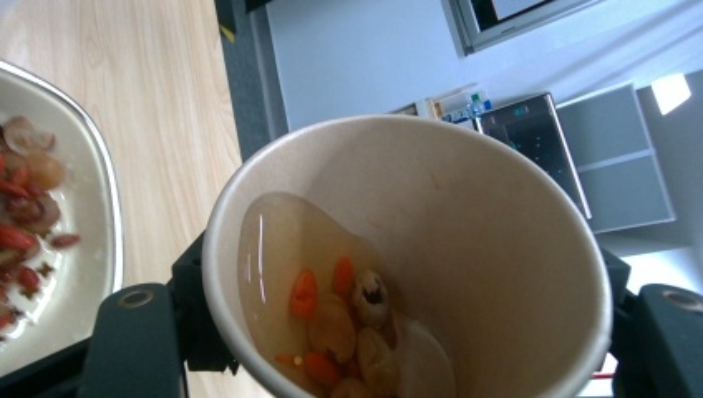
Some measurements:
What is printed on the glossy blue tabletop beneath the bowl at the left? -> The tabletop is light wood-toned, not blue.
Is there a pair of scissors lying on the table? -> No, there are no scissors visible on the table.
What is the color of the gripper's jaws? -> Black
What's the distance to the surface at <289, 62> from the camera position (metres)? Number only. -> 1.69
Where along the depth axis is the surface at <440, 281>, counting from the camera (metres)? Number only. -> 0.12
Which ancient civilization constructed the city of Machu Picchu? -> The Inca civilization
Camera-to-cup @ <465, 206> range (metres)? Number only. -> 0.10
